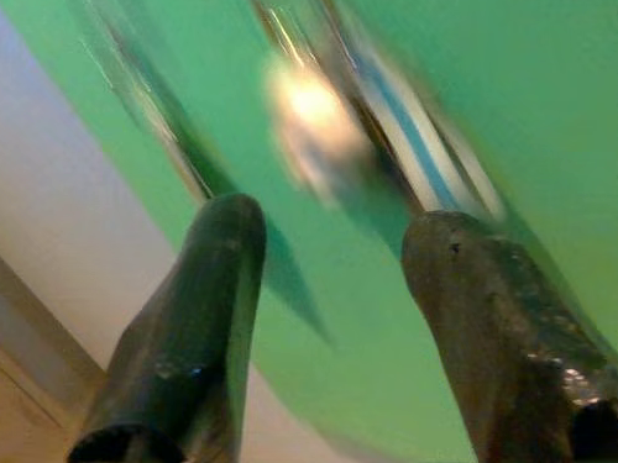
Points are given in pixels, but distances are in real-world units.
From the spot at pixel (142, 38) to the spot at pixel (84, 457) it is 15.3 centimeters.
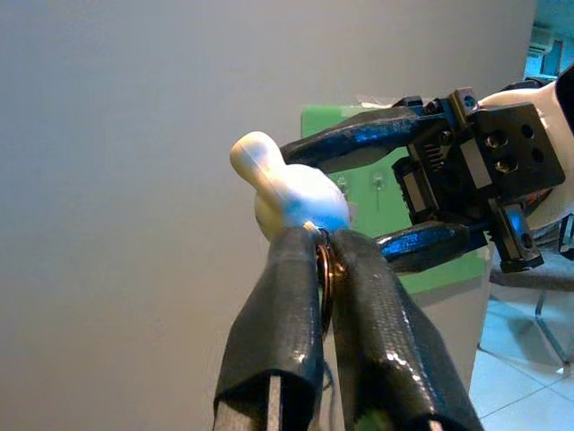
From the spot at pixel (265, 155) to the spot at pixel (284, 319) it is 6.1 centimeters.
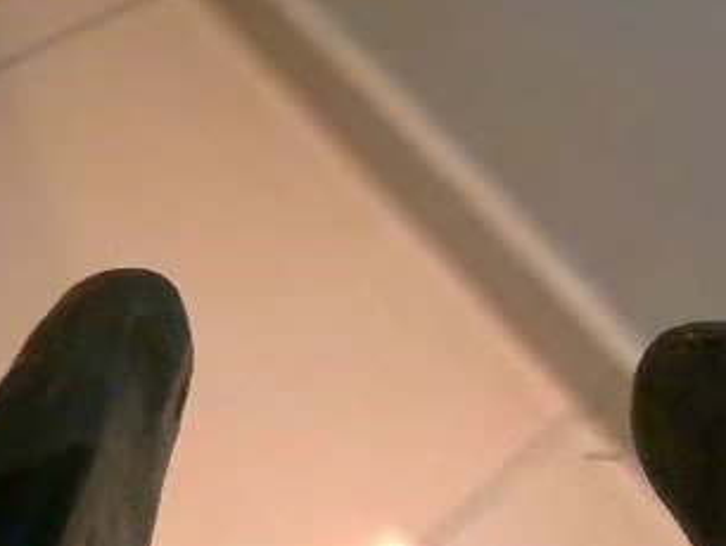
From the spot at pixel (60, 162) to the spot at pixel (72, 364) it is 79.4 centimeters.
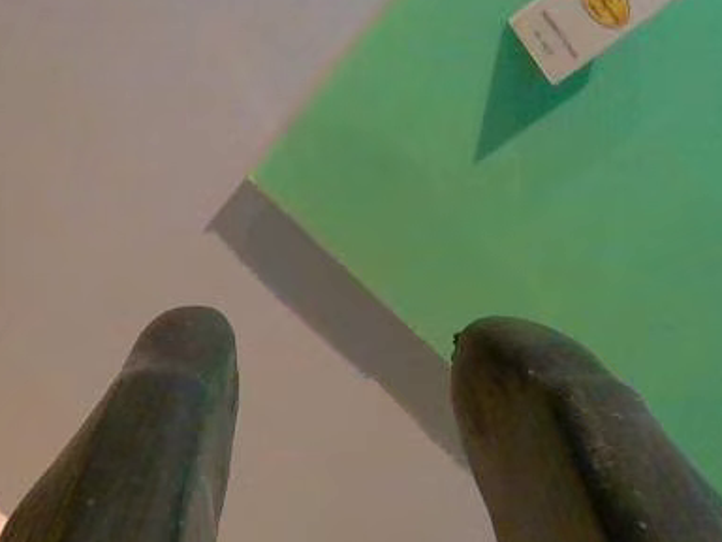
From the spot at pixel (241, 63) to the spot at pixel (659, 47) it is 25.6 centimeters.
